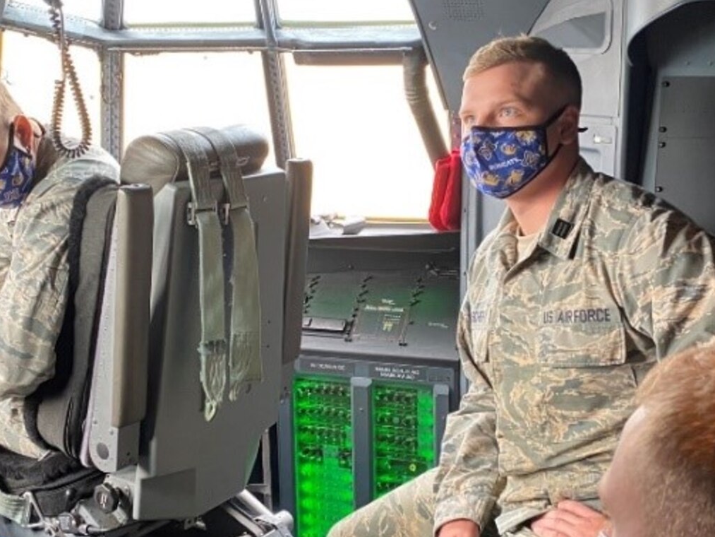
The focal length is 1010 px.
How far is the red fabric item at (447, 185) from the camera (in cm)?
430.5
